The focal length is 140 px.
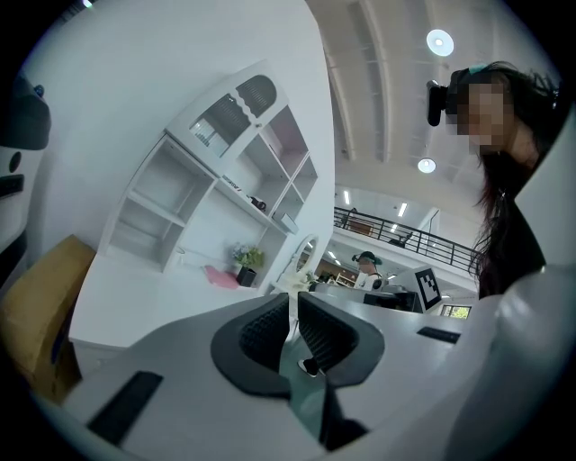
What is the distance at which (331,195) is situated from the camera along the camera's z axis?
2.351m

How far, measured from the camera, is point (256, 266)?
1091 millimetres

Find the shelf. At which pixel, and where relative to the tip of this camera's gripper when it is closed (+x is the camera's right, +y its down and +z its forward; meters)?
[216, 180], offset (-0.339, -0.268, 0.444)

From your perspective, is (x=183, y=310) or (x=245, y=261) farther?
(x=245, y=261)

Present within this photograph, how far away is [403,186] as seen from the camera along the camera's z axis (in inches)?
180.06

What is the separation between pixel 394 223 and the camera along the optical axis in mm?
4393

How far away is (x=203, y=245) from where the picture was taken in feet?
2.709

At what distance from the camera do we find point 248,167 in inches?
36.06

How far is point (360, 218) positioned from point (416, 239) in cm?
224.9

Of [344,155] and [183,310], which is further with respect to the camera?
[344,155]

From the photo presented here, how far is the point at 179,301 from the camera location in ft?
1.538

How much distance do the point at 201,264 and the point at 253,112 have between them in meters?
0.972

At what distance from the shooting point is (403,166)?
4361 millimetres

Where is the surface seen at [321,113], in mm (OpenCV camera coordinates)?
(406, -1441, 1393)

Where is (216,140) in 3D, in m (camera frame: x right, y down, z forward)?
(-0.310, -0.370, 0.478)

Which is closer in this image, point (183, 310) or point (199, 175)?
point (183, 310)

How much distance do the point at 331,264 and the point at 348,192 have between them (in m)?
3.590

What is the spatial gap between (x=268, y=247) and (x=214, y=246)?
0.443 m
